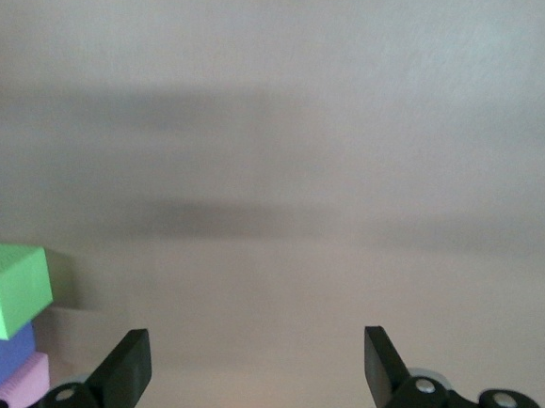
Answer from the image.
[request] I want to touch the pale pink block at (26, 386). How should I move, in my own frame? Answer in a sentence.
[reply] Shift 25.5 centimeters left, 16.0 centimeters down and 19.9 centimeters forward.
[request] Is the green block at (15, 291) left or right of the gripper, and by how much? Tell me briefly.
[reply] 22.7 centimeters left or so.
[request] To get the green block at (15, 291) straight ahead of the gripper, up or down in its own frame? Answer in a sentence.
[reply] In the tool frame, the vertical direction toward the green block at (15, 291) is down.
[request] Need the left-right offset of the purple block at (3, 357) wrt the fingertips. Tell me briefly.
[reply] About 26.0 centimeters left.
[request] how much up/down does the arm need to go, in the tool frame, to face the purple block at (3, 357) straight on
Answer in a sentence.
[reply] I'd say 11.6 centimeters down.
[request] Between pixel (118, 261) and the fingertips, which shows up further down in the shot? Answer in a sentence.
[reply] In the shot, the fingertips appear further down.
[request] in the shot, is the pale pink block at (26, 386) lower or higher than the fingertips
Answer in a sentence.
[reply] In the shot, the pale pink block at (26, 386) appears lower than the fingertips.
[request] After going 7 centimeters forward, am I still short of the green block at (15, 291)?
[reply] yes
